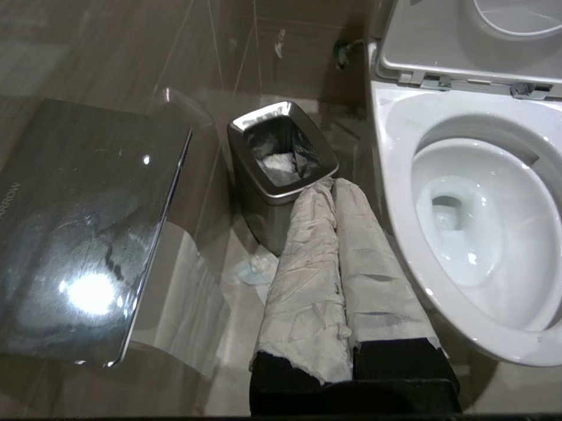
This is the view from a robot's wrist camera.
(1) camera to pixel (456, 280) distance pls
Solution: 66.4cm.
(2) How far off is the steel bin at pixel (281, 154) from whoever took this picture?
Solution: 92.1cm.
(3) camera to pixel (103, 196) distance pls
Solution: 23.8cm.
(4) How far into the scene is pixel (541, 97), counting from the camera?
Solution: 68.1cm.
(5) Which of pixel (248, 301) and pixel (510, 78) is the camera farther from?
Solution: Pixel (248, 301).
